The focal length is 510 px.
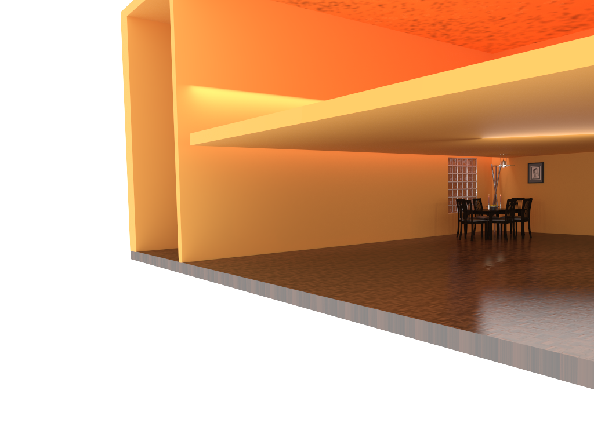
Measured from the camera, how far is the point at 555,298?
471cm

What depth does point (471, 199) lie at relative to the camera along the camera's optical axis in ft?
39.2

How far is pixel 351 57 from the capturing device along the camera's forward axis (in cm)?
957

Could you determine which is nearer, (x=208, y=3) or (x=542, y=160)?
(x=208, y=3)

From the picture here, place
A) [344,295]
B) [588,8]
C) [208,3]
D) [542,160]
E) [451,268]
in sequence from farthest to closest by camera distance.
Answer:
[542,160]
[588,8]
[208,3]
[451,268]
[344,295]

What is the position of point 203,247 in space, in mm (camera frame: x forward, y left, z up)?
(7916, 1442, -379)

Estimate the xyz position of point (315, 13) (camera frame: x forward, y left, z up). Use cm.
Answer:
(903, -32, 368)

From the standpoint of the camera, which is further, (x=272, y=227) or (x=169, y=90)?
(x=169, y=90)

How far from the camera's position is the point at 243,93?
824 centimetres

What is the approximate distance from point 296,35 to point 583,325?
6743mm

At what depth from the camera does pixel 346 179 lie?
31.5 ft

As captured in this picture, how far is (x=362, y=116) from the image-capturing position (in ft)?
15.6

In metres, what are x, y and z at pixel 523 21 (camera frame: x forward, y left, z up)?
(9.86, -4.34, 3.85)

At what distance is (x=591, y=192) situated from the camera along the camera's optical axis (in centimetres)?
1056

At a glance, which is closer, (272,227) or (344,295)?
(344,295)

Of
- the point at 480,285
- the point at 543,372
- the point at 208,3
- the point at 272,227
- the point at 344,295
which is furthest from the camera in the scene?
the point at 272,227

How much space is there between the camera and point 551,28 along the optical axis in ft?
33.9

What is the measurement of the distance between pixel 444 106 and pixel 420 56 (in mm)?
6987

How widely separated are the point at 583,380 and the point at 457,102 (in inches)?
86.8

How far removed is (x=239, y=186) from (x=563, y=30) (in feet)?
24.6

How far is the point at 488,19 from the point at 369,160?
345 cm

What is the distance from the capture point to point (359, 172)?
9.80 metres

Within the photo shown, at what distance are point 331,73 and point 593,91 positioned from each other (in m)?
6.01
